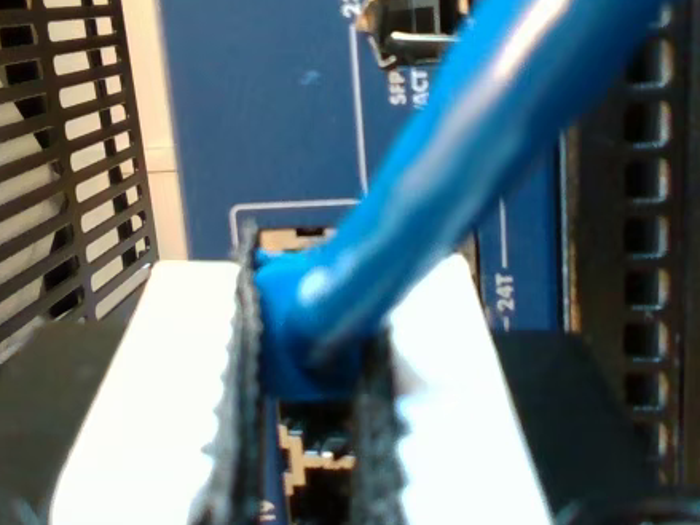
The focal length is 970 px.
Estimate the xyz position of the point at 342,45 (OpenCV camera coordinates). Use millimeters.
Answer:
(-1, -25, 113)

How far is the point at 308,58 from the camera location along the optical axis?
0.114 metres

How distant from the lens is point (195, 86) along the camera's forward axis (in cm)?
11.7

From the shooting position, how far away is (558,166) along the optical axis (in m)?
0.109

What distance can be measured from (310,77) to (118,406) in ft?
0.166

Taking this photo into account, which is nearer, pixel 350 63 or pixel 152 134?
pixel 350 63

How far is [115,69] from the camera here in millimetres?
506

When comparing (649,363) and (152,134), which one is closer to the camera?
(649,363)

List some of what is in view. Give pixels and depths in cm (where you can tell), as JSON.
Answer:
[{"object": "blue network switch", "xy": [246, 51], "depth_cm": 11.5}, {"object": "cable", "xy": [455, 117]}]

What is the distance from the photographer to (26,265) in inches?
16.02

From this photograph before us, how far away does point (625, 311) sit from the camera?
0.341ft

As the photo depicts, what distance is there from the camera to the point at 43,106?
1.383ft

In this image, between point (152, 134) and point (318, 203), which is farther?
point (152, 134)

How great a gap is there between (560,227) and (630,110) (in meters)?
0.017

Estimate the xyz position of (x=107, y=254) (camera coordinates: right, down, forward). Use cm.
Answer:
(-12.4, -0.4, 49.9)

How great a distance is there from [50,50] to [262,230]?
338 millimetres

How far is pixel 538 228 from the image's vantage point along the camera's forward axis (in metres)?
0.112
